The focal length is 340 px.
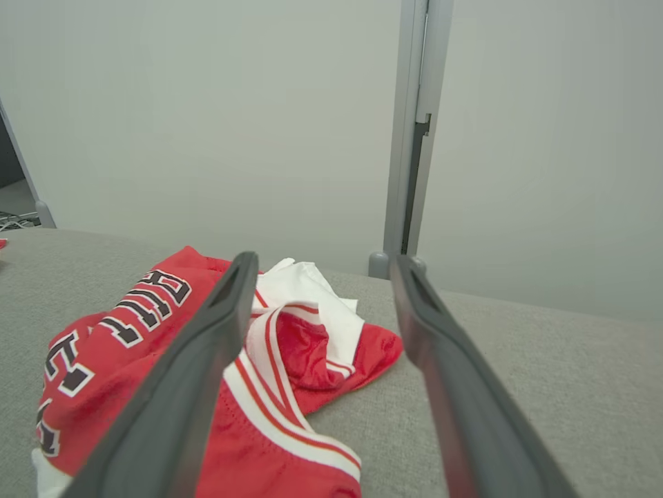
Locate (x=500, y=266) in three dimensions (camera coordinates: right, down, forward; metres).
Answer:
(0.296, 0.030, 0.593)

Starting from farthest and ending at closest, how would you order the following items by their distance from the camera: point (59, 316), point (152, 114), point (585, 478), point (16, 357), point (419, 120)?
point (152, 114) > point (419, 120) > point (59, 316) > point (16, 357) > point (585, 478)

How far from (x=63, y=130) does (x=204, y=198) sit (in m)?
0.395

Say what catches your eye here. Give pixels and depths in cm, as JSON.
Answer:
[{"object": "jersey", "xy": [96, 346], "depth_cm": 15.8}]

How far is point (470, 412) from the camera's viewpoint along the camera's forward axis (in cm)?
6.1

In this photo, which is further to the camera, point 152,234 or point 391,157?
point 152,234

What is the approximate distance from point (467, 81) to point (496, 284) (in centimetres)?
34.8

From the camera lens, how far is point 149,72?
2.055ft

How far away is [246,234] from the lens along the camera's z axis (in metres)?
0.736

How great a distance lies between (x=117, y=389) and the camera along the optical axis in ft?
0.471

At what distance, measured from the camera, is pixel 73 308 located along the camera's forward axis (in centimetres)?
31.0

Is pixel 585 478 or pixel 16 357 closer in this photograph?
pixel 585 478

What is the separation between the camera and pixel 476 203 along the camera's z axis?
555 millimetres

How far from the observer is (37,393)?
226 mm

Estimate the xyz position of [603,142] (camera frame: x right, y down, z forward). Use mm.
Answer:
(378, -149, 458)

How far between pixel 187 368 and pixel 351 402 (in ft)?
0.596

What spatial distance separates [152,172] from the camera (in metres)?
0.739

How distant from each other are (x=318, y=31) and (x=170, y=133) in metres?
0.366
